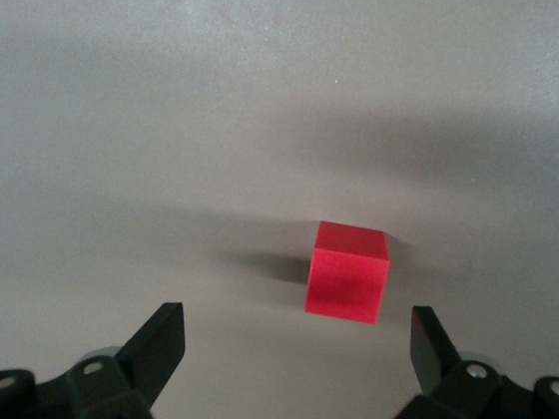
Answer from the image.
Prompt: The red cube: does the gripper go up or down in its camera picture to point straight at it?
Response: Up.

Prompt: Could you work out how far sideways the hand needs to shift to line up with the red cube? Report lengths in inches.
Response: 0.9 in to the right.

